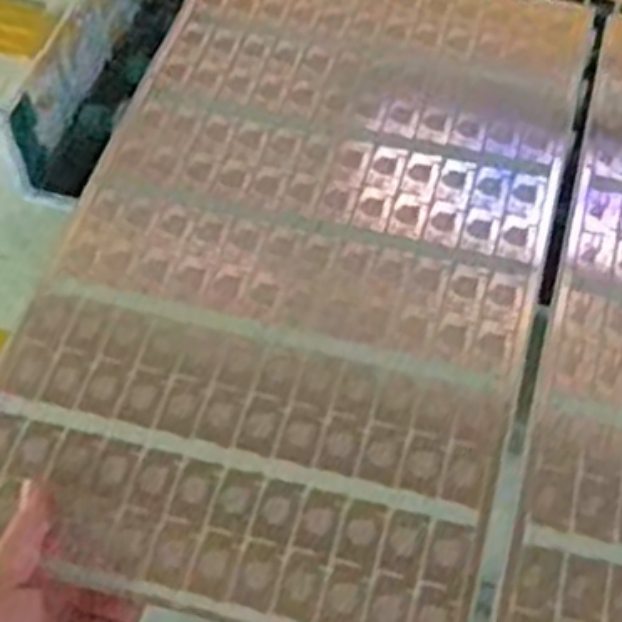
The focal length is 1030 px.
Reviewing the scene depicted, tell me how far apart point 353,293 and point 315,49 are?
8.96 inches

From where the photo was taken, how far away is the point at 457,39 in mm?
774

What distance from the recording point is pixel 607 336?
627mm

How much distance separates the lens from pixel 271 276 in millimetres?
652

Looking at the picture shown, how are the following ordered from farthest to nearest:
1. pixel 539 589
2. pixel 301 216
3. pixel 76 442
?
pixel 301 216 > pixel 76 442 > pixel 539 589

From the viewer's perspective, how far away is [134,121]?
730 millimetres

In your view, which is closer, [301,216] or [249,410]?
[249,410]

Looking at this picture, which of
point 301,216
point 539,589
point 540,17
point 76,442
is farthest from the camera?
point 540,17

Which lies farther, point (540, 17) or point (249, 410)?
point (540, 17)

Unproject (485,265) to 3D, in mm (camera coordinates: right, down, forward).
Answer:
(113, -30, 657)

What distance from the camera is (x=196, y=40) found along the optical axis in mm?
775

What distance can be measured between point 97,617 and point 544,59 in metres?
0.500

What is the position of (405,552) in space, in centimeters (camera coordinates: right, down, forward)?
(5.2, 13.1, 55.5)

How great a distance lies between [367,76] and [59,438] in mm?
343

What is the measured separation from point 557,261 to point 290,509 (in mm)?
239

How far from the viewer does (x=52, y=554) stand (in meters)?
0.552

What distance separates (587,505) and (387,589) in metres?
0.123

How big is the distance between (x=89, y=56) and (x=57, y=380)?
0.276 metres

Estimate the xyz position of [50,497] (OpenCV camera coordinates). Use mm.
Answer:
(-143, 103, 571)

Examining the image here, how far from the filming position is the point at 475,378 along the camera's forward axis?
0.612m

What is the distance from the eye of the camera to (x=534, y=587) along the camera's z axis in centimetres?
54.0

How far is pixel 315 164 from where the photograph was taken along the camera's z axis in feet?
2.302
